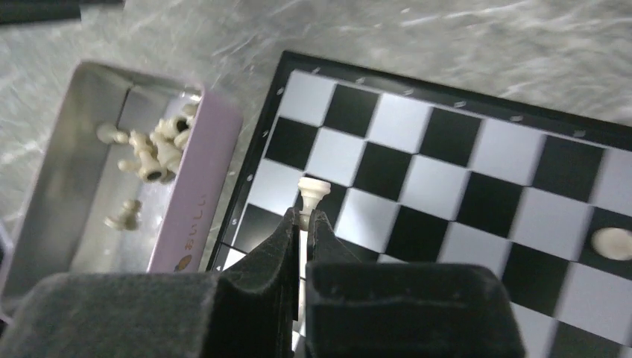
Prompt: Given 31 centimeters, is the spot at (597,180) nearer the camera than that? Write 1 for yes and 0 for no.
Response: 1

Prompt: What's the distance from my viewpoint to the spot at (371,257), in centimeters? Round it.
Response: 20 centimeters

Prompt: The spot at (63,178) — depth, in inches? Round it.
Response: 10 inches

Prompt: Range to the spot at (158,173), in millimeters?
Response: 248 millimeters

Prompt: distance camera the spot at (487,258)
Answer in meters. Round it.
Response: 0.18 meters

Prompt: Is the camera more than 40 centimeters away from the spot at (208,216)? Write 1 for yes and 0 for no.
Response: 0

